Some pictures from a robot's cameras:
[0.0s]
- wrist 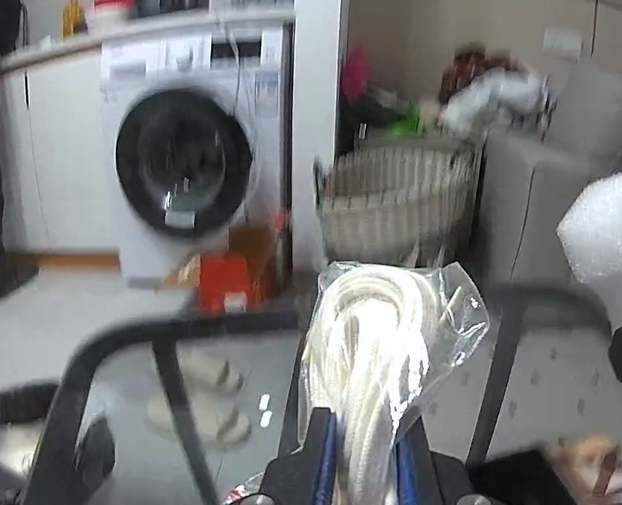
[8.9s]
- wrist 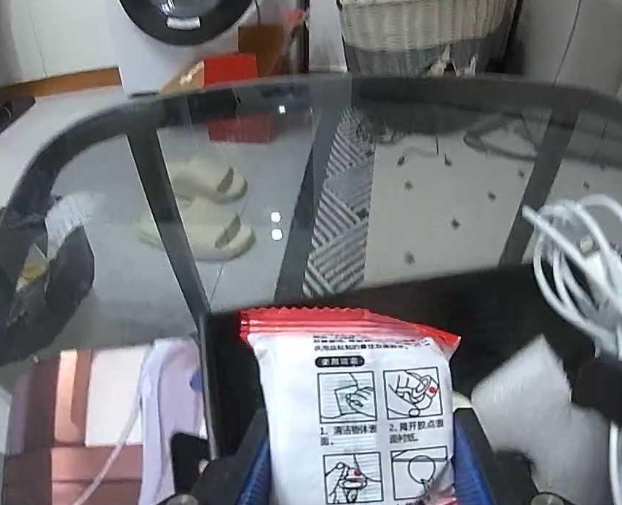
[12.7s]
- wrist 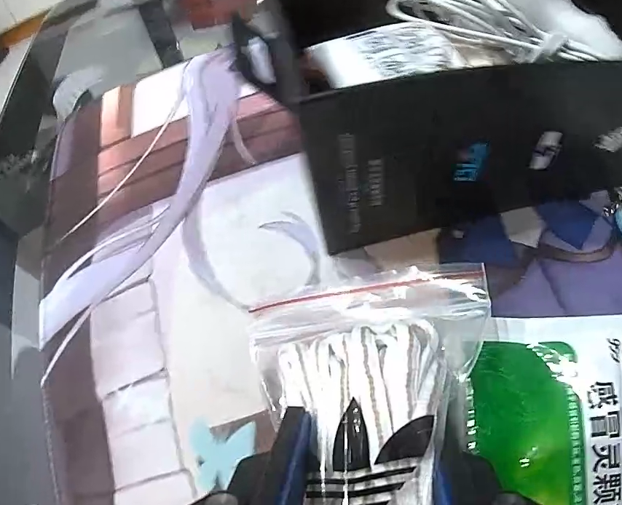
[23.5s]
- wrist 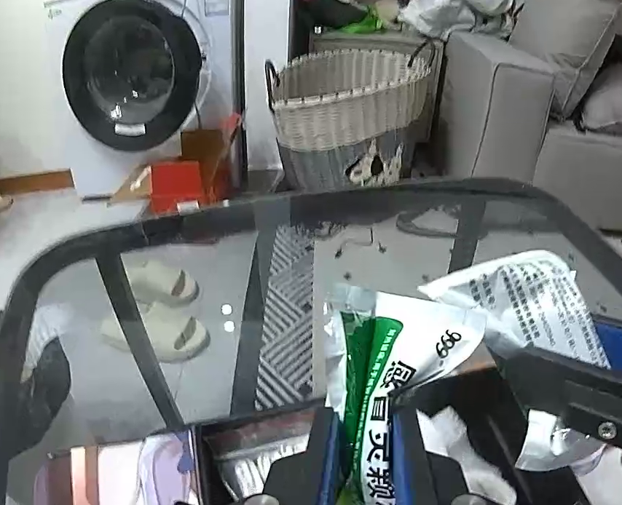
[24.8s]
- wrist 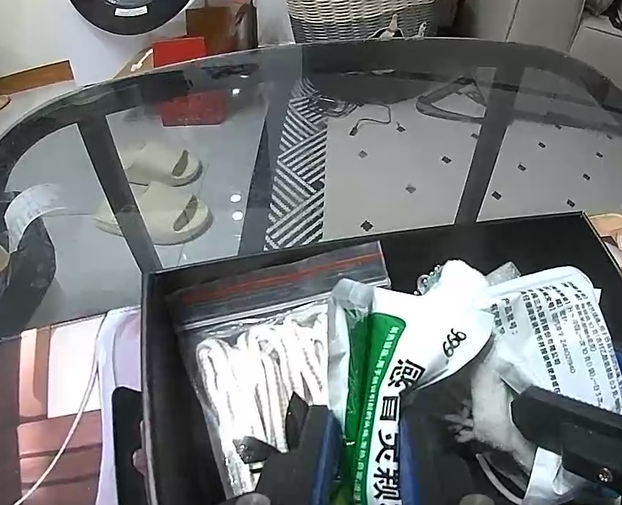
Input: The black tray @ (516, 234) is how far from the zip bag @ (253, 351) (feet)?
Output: 0.3 ft
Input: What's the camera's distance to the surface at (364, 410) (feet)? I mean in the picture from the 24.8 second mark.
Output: 0.4 ft
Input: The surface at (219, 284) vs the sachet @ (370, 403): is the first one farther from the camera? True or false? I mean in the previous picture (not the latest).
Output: true
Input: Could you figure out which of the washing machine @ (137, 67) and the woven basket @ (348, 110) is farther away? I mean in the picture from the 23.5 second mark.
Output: the washing machine
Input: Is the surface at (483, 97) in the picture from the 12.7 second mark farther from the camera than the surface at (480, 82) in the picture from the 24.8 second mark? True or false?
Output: false
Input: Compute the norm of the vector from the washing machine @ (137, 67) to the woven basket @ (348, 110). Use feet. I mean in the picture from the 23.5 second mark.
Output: 2.2 ft
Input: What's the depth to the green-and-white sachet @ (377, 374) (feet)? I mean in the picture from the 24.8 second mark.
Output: 0.4 ft
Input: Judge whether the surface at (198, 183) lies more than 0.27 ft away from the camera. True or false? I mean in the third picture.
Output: true
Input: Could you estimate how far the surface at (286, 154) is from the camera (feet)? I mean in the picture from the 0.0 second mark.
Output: 4.3 ft
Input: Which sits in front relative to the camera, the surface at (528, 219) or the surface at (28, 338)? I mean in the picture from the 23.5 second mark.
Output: the surface at (28, 338)
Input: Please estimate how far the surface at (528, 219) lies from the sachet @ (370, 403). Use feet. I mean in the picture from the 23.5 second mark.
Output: 1.7 ft
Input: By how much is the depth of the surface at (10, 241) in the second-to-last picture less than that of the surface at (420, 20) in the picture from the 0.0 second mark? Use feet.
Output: 1.0 ft
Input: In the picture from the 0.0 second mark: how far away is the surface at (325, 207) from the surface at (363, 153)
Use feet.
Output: 1.3 ft
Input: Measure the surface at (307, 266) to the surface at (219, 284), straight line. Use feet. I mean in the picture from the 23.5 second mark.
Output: 0.3 ft
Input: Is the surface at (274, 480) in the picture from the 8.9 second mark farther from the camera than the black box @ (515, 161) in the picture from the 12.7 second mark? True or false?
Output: false
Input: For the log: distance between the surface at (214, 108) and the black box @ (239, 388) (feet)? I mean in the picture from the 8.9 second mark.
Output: 1.2 ft
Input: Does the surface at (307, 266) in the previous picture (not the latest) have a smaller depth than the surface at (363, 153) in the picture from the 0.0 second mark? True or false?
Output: true
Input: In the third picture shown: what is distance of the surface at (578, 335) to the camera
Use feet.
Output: 0.4 ft
